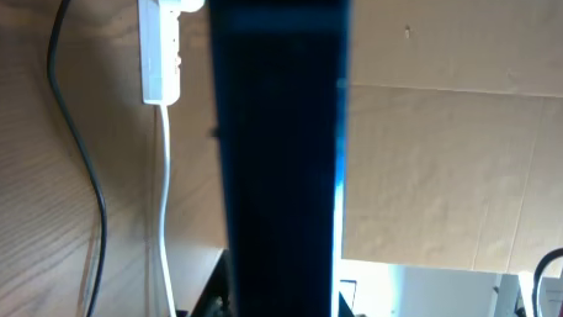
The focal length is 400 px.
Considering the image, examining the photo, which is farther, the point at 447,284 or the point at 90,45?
the point at 447,284

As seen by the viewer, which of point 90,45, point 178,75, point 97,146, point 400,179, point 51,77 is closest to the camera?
point 51,77

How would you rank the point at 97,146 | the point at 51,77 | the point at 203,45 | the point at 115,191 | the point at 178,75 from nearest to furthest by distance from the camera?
the point at 51,77 → the point at 97,146 → the point at 115,191 → the point at 178,75 → the point at 203,45

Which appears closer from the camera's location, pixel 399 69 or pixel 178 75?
pixel 178 75

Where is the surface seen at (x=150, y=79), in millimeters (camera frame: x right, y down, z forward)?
(-142, -86, 445)

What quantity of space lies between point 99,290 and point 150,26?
268 millimetres

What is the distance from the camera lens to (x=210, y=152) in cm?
76.9

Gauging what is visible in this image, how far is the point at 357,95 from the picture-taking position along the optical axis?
0.862 m

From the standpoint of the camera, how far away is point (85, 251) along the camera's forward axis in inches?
14.19

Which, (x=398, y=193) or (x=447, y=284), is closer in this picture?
(x=398, y=193)

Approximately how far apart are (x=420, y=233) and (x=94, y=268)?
0.752 meters

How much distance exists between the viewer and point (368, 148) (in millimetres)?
891

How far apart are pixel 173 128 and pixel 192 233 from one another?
214 millimetres

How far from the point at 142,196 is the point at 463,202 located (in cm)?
72.3

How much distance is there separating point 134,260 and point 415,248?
2.272 ft

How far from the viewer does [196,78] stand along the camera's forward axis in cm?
65.0

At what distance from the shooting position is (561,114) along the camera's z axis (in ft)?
2.669

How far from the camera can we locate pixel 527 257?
916 mm

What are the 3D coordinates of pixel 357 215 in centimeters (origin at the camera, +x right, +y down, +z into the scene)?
(18.1, 13.4, 93.6)

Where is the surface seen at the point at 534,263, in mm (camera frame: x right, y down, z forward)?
(606, 251, 919)

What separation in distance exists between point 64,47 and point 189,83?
0.305 m

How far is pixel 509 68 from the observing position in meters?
0.804

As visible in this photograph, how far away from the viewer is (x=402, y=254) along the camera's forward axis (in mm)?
951
